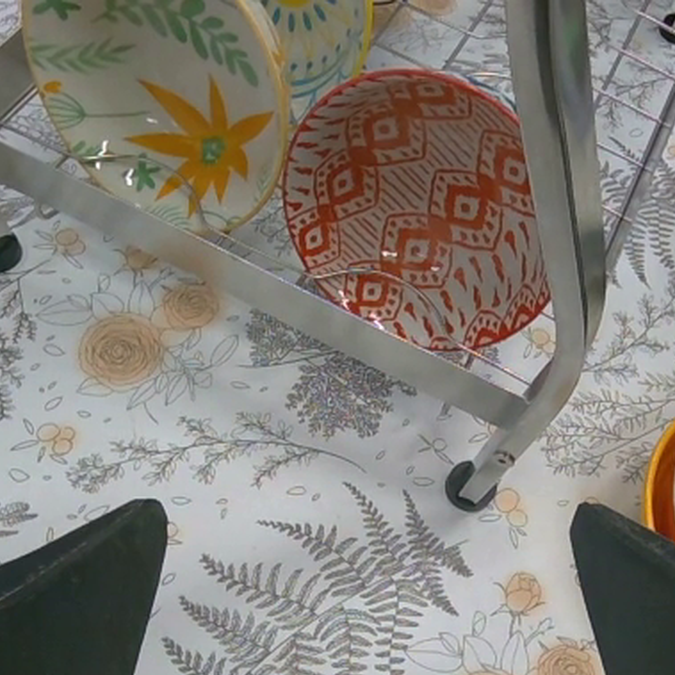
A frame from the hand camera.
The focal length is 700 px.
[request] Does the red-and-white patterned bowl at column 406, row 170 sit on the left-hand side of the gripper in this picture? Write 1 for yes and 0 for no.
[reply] 0
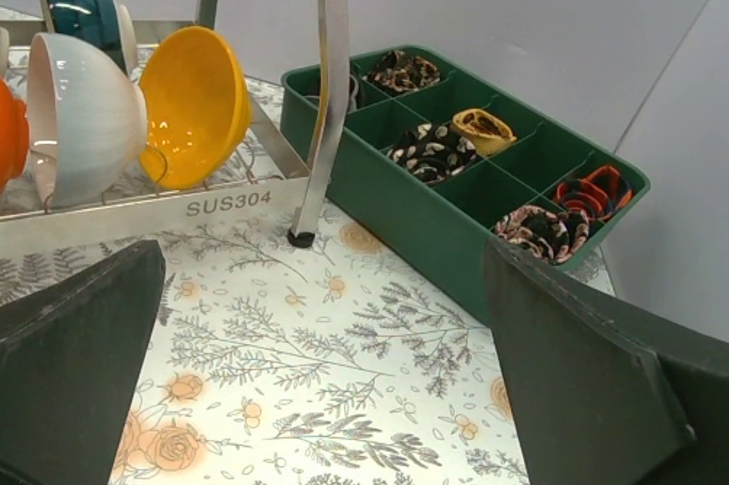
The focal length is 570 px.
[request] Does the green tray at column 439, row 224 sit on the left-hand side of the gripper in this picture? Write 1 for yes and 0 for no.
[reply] 0
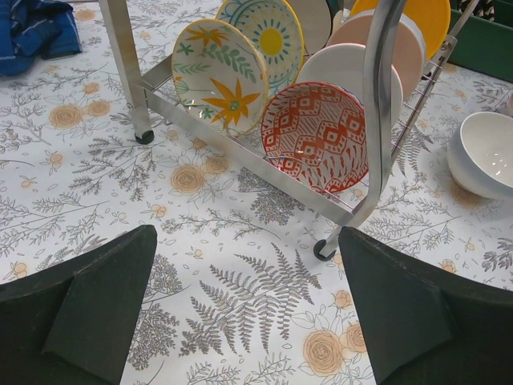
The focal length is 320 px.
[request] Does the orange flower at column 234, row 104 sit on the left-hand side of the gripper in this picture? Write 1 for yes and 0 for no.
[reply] 1
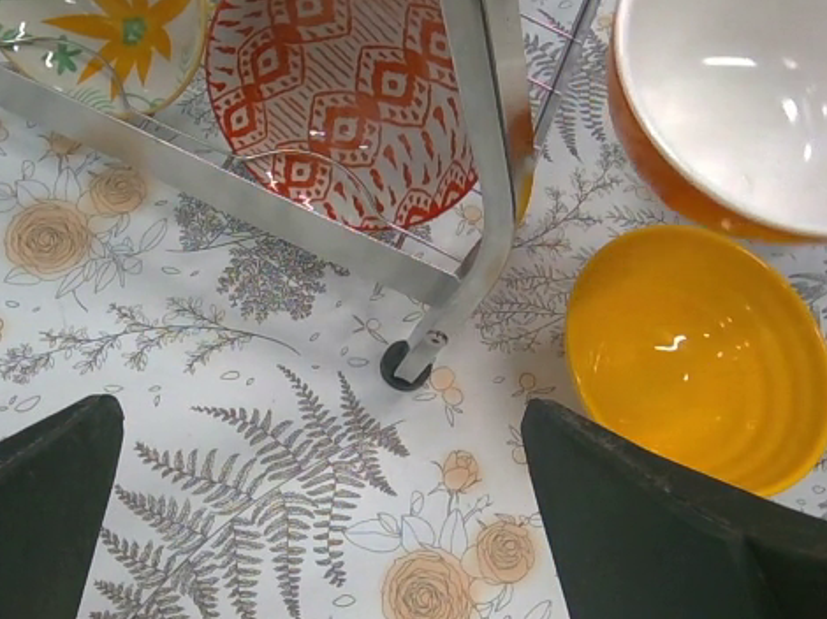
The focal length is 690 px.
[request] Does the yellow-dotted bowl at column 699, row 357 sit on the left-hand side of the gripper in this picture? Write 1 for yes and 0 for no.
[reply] 0
